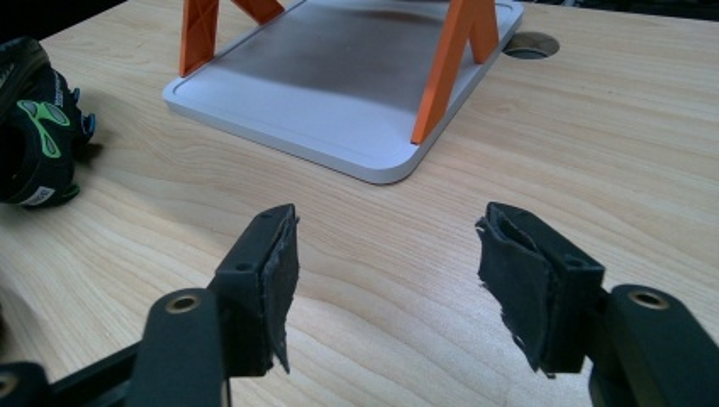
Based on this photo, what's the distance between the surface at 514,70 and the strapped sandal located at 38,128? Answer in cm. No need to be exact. 35 cm
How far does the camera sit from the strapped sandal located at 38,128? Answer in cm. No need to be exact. 24 cm
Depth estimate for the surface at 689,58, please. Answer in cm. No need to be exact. 28 cm
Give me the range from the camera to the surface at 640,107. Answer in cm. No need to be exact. 25 cm
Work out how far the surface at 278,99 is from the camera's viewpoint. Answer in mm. 293 mm
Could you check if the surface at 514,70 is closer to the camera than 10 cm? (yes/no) no
